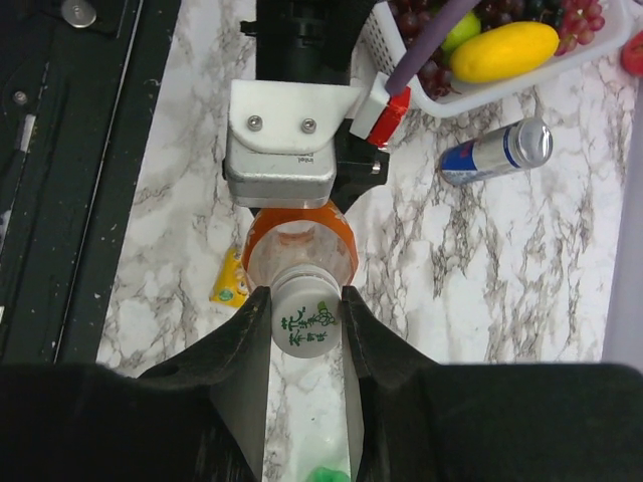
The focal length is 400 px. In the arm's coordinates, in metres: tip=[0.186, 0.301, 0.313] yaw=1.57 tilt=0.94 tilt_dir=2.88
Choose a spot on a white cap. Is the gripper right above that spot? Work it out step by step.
White cap: pixel (306, 295)
Where the gripper would land: (308, 295)
Error right in the image: about -0.004 m
Error up in the image: about 0.001 m
Image right, in the arm's axes = (cos(yaw), sin(yaw)) = (cos(1.57), sin(1.57)) = (0.001, 1.000)
Image up, in the arm's axes = (-sin(yaw), cos(yaw)) = (-1.000, 0.001)
Move = error right * image right + error up * image up = -0.004 * (0.001, 1.000) + 0.001 * (-1.000, 0.001) = (-0.001, -0.004) m
Target = tip + move = (0.186, 0.301) + (-0.001, -0.004) = (0.185, 0.297) m
Length of the move = sqrt((-0.001)^2 + (-0.004)^2) = 0.004 m
Lined up (within 0.02 m)? 0.004 < 0.02, so yes
